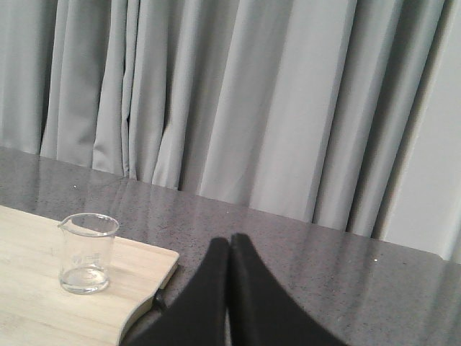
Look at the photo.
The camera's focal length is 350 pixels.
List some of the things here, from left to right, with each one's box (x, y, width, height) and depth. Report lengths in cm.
- light wooden board: [0, 206, 179, 140]; 28.9 cm
- gray curtain: [0, 0, 448, 236]; 71.2 cm
- clear glass beaker: [58, 213, 61, 81]; 31.1 cm

